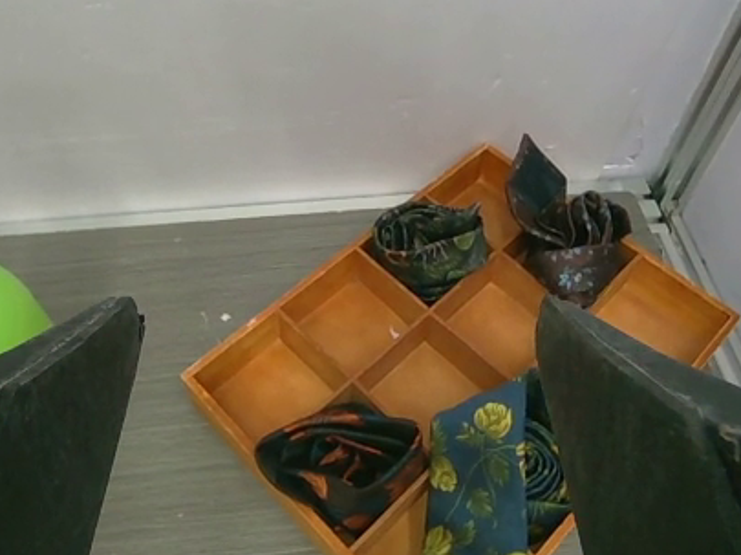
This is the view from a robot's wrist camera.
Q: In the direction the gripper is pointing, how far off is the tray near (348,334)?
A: That'd be 23.0 centimetres.
